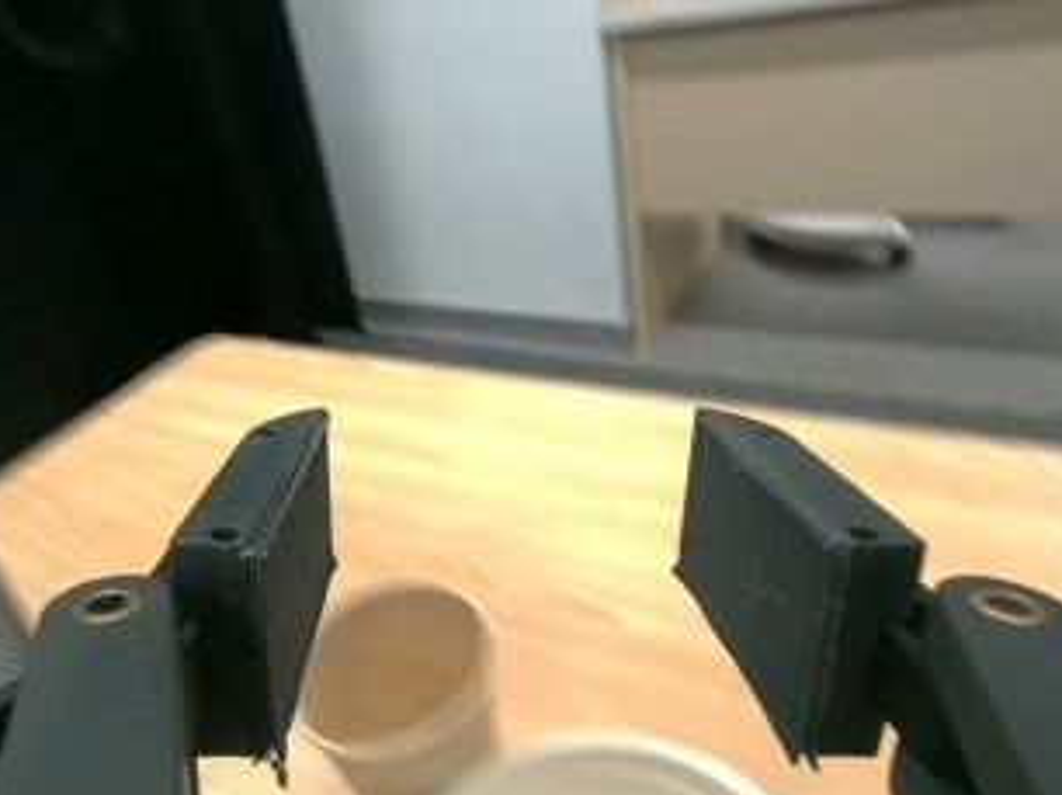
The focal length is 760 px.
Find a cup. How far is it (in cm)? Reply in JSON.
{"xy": [404, 661], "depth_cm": 30.4}
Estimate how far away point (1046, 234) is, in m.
1.806
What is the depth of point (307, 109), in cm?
151.1
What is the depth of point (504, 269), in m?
1.801
